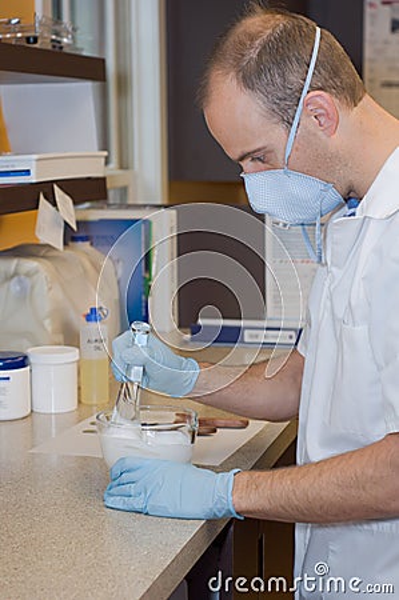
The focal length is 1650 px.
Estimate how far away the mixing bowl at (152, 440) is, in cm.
260.3
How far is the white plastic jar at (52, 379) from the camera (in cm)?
298.8
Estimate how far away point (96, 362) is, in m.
3.079
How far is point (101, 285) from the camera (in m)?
3.364
